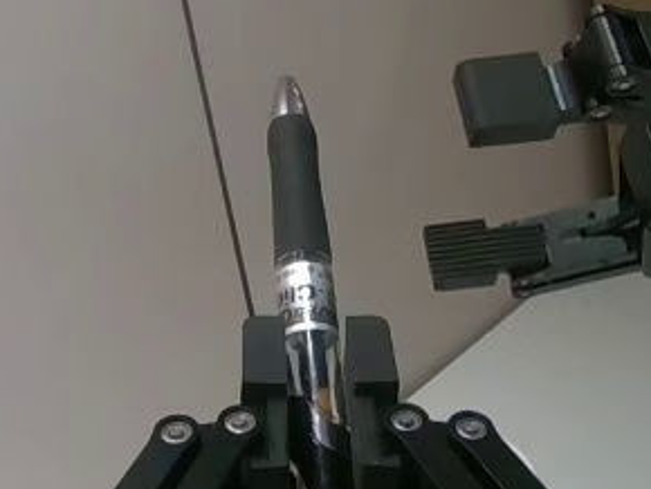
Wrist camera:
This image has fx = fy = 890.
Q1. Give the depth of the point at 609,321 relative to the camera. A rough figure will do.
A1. Close to 68 cm.

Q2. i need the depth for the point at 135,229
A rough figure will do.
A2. Somewhere near 45 cm.

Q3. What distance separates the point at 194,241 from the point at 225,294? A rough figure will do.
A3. Estimated: 4 cm.

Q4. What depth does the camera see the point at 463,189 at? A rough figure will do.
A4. Its depth is about 67 cm.

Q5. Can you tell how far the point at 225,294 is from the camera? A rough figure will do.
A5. Around 50 cm.

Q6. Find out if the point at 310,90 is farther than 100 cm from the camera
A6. No.

